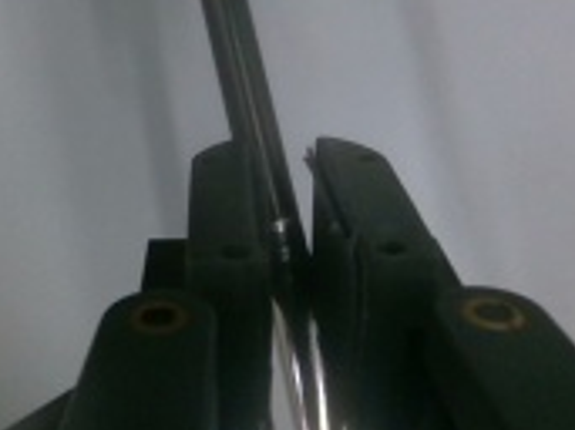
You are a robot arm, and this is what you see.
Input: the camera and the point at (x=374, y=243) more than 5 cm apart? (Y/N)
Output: Y
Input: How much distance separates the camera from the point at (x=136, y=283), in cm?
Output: 19.2
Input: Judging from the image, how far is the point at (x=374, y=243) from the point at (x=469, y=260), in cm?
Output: 12.3
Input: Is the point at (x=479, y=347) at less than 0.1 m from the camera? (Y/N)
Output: Y
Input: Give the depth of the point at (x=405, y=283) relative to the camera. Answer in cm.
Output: 7.5
